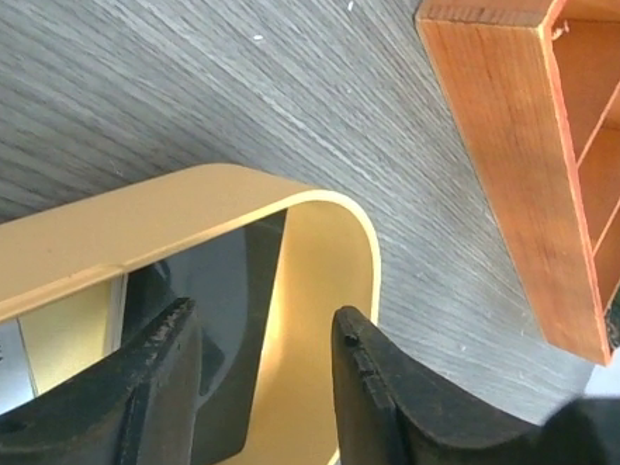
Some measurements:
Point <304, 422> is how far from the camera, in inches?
7.7 inches.
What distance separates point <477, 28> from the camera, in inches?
8.4 inches.
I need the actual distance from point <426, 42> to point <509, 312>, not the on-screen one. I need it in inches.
9.0 inches.
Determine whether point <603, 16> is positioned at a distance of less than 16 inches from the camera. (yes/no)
Yes.
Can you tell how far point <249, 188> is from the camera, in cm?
14.4 centimetres.
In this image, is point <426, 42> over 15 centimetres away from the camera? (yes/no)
Yes.
